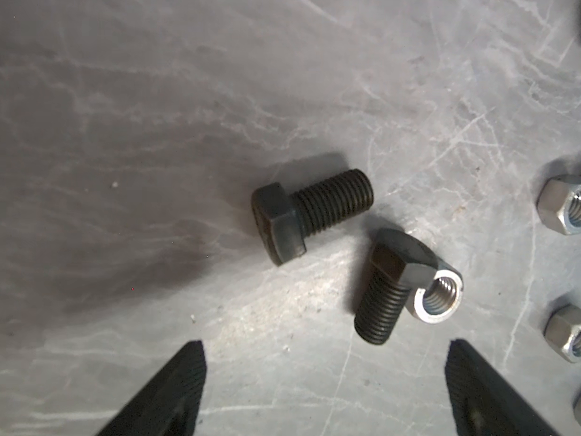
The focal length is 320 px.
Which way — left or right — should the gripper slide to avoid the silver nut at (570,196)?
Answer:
left
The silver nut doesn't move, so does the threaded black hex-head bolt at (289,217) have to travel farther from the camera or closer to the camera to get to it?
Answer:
farther
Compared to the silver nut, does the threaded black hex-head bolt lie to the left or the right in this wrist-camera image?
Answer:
left
